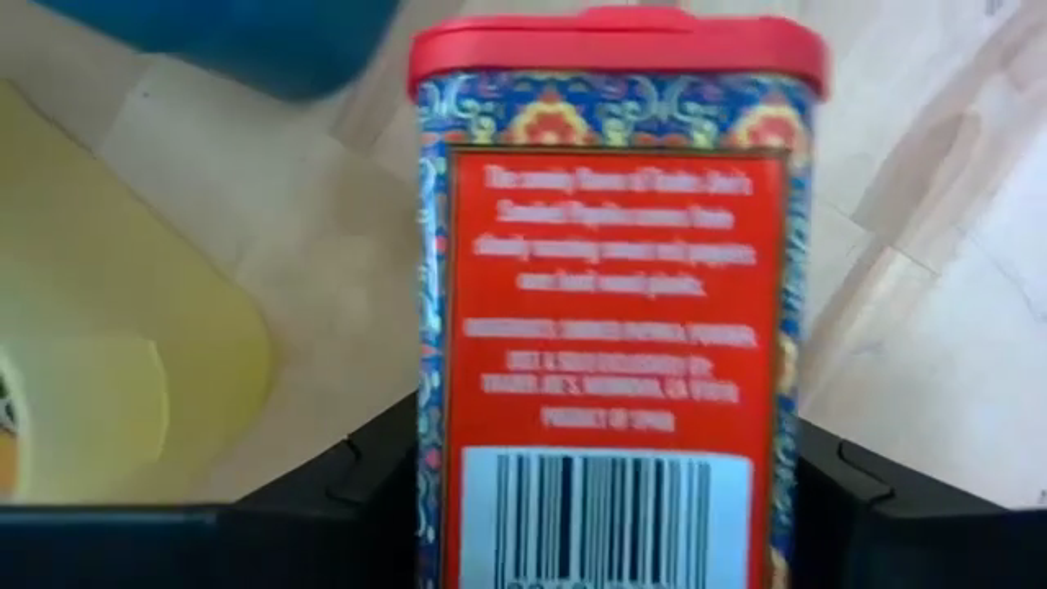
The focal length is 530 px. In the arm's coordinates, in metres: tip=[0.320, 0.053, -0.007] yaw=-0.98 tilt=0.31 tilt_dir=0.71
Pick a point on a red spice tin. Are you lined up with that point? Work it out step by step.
Red spice tin: pixel (614, 246)
Where the gripper would land: (577, 392)
Gap right in the image ≈ 0.002 m
Gap up in the image ≈ 0.026 m
Image right, in the arm's axes = (cos(yaw), sin(yaw)) = (cos(-0.98), sin(-0.98)) = (0.557, -0.830)
Image up, in the arm's axes = (-sin(yaw), cos(yaw)) = (0.830, 0.557)
Move = gap right * image right + gap up * image up = 0.002 * (0.557, -0.830) + 0.026 * (0.830, 0.557) = (0.023, 0.013) m
Goal = tip + move = (0.320, 0.053) + (0.023, 0.013) = (0.343, 0.066) m
Length of the move = sqrt(0.023^2 + 0.013^2) = 0.026 m
Lined up (within 0.02 m)? 0.026 >= 0.02, so no
